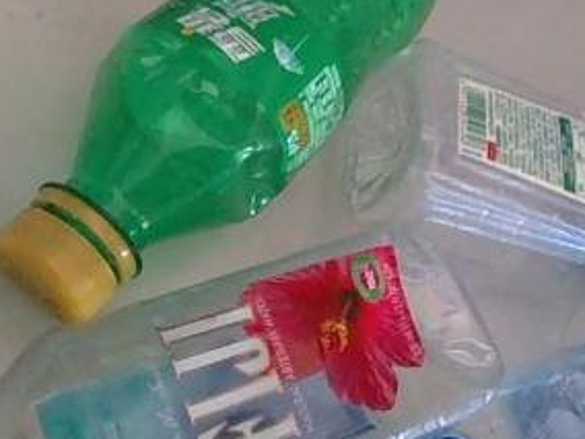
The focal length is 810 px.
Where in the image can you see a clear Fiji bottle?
(229, 394)

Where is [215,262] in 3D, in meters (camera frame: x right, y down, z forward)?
(-0.023, 0.013, 0.249)

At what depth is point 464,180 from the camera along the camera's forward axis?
0.746 ft

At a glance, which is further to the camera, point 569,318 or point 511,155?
point 569,318

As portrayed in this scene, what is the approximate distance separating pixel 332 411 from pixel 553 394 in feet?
0.25

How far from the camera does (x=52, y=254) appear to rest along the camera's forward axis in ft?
0.62

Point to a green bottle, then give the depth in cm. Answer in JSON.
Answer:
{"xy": [239, 85], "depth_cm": 20.6}

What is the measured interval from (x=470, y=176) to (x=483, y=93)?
0.03m

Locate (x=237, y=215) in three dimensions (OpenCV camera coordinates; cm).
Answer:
(-1.5, -0.1, 22.2)

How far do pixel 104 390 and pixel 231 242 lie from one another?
88mm

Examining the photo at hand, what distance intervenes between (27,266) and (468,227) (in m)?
0.12

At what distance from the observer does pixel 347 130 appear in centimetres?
25.0

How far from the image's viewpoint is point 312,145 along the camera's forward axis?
22.5 cm

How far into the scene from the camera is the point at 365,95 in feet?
0.81

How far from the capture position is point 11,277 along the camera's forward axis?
0.657 feet

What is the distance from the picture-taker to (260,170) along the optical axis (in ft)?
0.70

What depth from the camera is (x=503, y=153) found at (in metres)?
0.23
